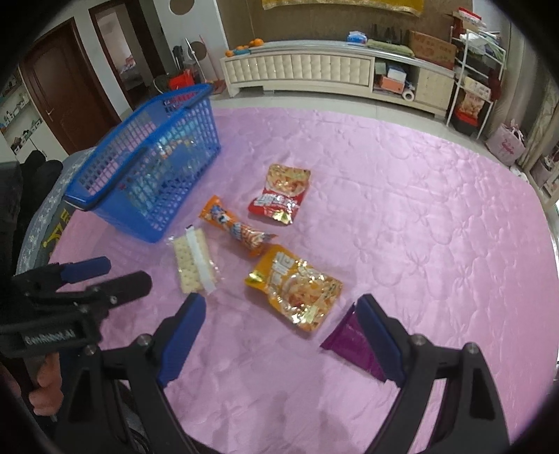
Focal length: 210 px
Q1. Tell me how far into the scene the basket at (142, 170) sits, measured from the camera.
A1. 20.1 cm

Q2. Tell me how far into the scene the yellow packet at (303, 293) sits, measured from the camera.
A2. 20.6 cm

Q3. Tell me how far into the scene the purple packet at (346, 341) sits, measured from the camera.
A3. 17.2 cm

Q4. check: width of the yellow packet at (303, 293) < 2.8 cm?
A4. nope

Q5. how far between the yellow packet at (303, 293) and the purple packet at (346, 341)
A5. 6.3 cm

